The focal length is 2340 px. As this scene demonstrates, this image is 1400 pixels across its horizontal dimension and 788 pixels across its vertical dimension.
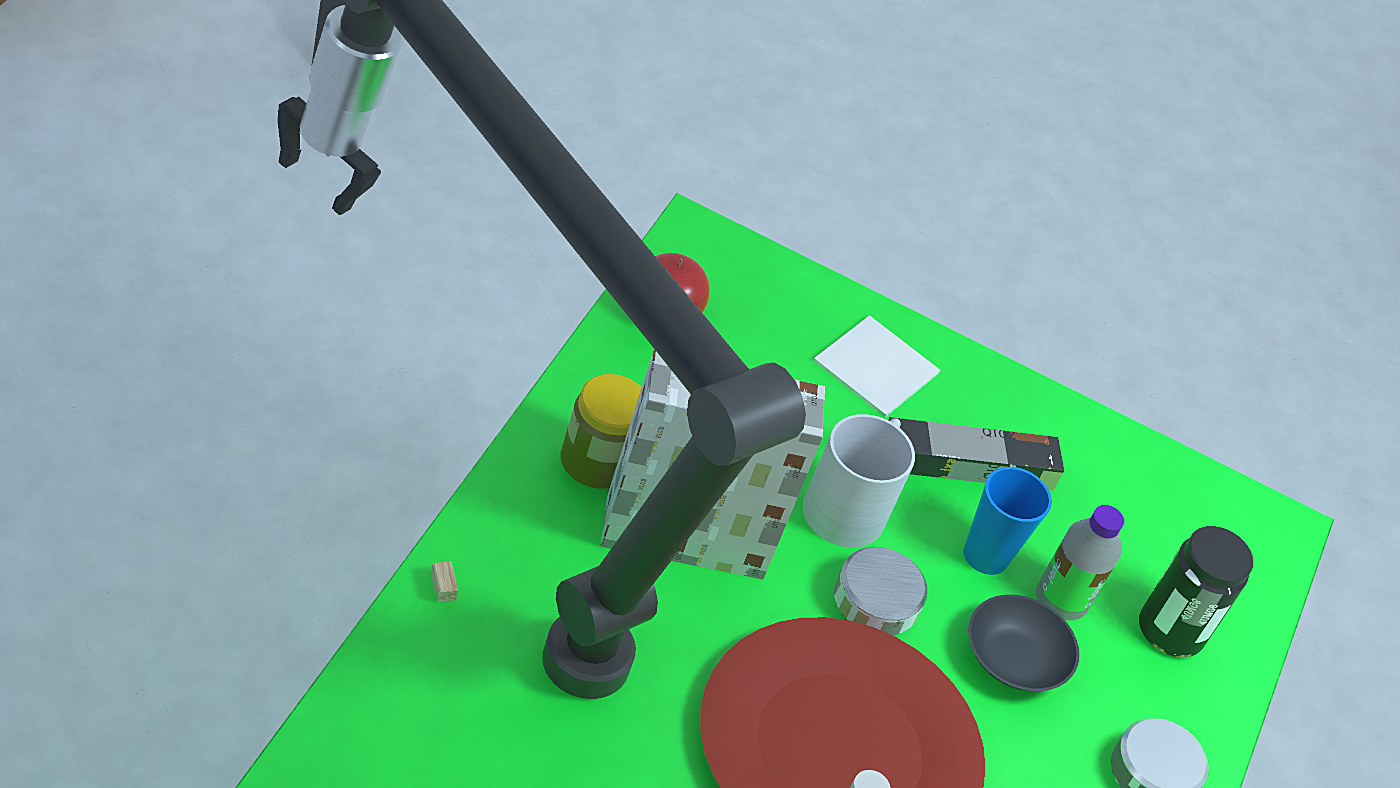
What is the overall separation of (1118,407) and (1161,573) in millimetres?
1445

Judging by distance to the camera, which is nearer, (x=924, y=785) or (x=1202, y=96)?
(x=924, y=785)

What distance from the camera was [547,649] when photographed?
6.835 ft

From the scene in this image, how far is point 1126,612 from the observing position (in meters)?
2.30

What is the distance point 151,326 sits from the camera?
11.218 ft

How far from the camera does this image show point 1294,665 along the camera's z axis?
3493 mm

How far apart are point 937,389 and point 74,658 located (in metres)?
1.26

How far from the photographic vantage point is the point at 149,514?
3202mm

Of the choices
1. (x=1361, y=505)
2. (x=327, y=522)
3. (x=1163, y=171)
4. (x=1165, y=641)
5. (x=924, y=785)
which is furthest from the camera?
(x=1163, y=171)

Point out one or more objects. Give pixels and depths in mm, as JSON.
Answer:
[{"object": "bowl", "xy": [1023, 643], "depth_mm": 2241}, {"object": "jar", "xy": [599, 429], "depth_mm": 2187}]

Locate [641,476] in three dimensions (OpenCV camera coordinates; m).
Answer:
(-0.053, 0.075, 2.125)

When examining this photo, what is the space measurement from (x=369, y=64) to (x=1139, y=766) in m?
0.95

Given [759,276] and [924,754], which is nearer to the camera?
[924,754]

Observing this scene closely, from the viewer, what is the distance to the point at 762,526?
2165 millimetres

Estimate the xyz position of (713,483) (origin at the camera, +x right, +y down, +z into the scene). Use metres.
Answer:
(0.010, 0.069, 1.810)

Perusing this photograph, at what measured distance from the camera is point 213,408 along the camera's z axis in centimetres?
334.6

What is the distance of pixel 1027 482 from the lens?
2.26 meters

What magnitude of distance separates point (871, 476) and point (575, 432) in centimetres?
30.7
